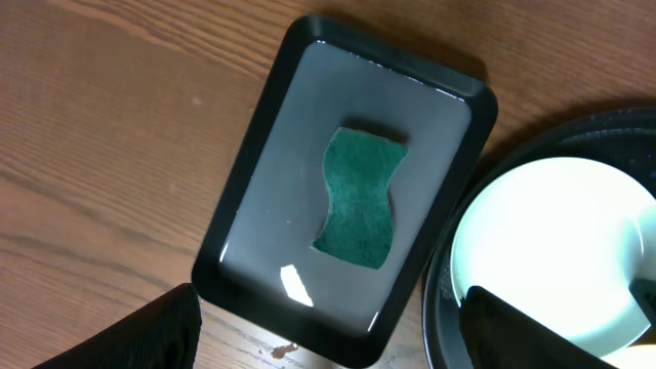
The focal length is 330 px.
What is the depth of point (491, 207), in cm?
30.3
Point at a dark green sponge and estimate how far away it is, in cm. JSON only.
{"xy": [363, 157], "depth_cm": 28.8}
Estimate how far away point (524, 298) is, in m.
0.310
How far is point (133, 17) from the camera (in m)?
0.332
